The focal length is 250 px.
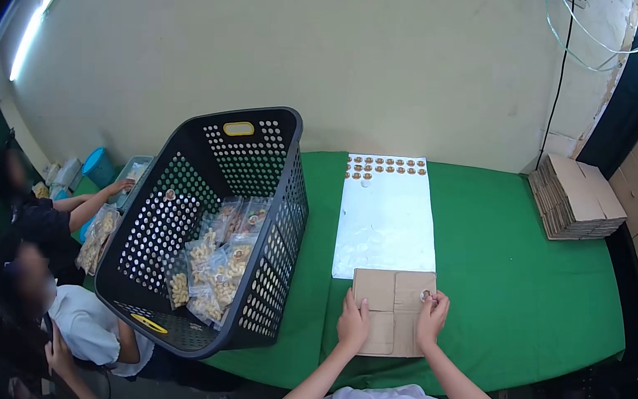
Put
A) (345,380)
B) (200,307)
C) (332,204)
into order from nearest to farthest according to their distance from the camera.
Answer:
(345,380), (200,307), (332,204)

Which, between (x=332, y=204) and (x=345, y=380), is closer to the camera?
(x=345, y=380)

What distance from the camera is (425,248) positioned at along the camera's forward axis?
705 millimetres

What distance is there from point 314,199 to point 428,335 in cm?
55.2

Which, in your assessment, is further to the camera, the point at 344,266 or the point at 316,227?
the point at 316,227

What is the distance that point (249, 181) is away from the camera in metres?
0.818

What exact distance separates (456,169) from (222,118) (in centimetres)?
83.7

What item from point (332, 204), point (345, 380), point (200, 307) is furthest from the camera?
point (332, 204)

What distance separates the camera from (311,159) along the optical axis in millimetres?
957

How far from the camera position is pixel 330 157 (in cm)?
95.0

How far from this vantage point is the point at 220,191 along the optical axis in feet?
2.811

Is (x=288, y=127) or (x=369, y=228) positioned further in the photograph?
(x=369, y=228)

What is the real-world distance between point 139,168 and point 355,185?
3.842 feet

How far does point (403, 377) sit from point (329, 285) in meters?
0.323

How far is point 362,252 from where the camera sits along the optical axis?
2.362 feet

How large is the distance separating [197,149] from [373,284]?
0.644 meters

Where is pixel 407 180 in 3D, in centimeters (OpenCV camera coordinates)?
(31.2, -7.0, 85.8)

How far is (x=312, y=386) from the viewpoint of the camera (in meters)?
0.380

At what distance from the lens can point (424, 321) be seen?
17.07 inches

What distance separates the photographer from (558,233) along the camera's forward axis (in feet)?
1.982

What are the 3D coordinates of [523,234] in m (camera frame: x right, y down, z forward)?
(0.713, 0.116, 0.672)

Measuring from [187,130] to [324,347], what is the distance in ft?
2.345

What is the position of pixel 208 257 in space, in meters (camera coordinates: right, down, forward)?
(-0.345, 0.173, 0.718)
